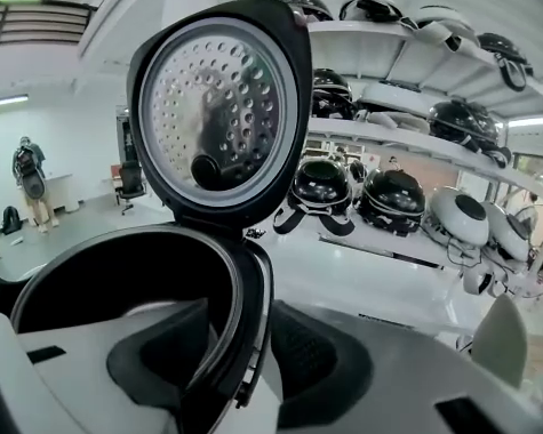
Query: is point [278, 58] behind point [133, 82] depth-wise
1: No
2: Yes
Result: 1
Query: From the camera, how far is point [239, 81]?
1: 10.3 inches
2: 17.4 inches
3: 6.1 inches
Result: 3
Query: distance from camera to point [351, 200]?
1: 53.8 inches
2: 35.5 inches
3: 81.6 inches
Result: 2
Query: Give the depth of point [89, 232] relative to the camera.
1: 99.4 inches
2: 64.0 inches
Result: 2
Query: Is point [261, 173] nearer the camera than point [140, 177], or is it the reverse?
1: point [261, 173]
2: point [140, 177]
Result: 1
